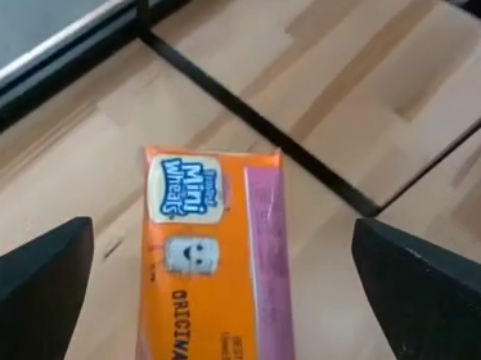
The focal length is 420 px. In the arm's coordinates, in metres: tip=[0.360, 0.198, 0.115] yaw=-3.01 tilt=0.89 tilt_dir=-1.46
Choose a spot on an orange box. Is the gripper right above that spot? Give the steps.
Orange box: at (215, 341)
Spot straight below the gripper: (229, 238)
Gap right in the picture ~ -0.004 m
Gap up in the picture ~ -0.025 m
Picture right, in the arm's axes = (cos(yaw), sin(yaw)) = (cos(-3.01), sin(-3.01)) = (-0.991, -0.131)
Picture up, in the arm's axes = (-sin(yaw), cos(yaw)) = (0.131, -0.991)
Move = gap right * picture right + gap up * picture up = -0.004 * (-0.991, -0.131) + (-0.025) * (0.131, -0.991) = (0.001, 0.025) m
Target = tip + move = (0.360, 0.198) + (0.001, 0.025) = (0.361, 0.223) m
Distance to move = sqrt(0.001**2 + 0.025**2) = 0.025 m
Lined up (within 0.02 m)? 0.025 >= 0.02, so no
